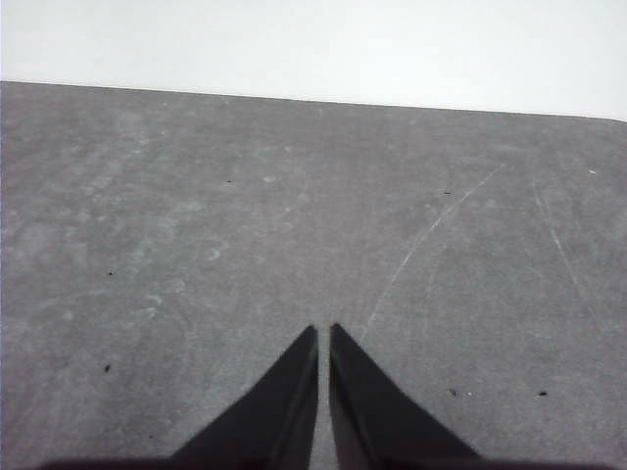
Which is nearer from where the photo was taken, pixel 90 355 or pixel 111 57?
pixel 90 355

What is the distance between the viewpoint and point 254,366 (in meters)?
0.259

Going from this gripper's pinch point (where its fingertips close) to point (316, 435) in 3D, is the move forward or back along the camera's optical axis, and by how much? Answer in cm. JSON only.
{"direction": "forward", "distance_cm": 10.3}

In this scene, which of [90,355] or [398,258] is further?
[398,258]

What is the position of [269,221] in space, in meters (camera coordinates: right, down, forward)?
(-0.046, -0.011, 0.393)

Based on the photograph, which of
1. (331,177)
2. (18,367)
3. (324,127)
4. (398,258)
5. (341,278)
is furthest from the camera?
(324,127)

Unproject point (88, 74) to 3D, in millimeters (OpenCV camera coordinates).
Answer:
(-349, -239, 666)

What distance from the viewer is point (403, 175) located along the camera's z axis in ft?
1.610

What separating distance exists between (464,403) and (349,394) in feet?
0.630

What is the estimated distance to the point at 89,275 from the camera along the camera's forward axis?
31.5 cm

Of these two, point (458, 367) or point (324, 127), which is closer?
point (458, 367)

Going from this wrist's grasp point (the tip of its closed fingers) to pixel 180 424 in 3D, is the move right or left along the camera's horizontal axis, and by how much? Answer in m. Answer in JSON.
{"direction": "left", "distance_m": 0.072}

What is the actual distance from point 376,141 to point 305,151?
10.1cm

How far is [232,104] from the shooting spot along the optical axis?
2.145ft

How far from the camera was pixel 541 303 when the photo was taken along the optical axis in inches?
12.89

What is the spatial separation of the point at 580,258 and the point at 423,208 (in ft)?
0.460

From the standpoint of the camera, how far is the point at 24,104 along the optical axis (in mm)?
593

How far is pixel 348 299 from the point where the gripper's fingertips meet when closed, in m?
0.194

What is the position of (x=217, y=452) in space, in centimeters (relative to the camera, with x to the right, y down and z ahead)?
(-1.6, 3.3, 6.7)

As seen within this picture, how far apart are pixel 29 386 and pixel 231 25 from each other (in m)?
0.543

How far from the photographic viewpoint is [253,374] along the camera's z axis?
254mm

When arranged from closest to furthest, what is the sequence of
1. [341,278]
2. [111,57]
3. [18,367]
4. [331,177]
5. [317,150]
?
[18,367]
[341,278]
[331,177]
[317,150]
[111,57]

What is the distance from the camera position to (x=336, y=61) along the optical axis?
2.149 feet

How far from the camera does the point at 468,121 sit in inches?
26.01

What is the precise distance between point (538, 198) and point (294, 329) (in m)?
0.322

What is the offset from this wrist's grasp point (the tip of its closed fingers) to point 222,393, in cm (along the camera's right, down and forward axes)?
(-5.5, 5.8, 12.0)

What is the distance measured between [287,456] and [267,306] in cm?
22.7
